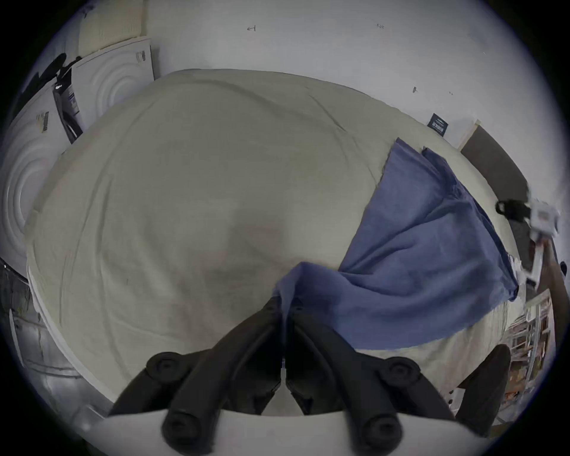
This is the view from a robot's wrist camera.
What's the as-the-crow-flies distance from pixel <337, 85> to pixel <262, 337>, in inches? I get 39.6 inches.
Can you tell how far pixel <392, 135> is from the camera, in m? Around 0.336 metres.
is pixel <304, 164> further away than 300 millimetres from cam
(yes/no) no
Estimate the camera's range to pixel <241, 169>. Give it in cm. 17.7 centimetres.
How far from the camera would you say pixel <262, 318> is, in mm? 82 millimetres.
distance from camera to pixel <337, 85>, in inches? Its depth is about 24.9 inches.
